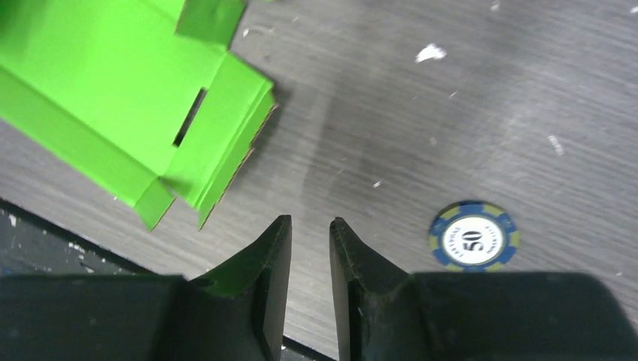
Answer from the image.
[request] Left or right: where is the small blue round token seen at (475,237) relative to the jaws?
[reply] I'm going with right.
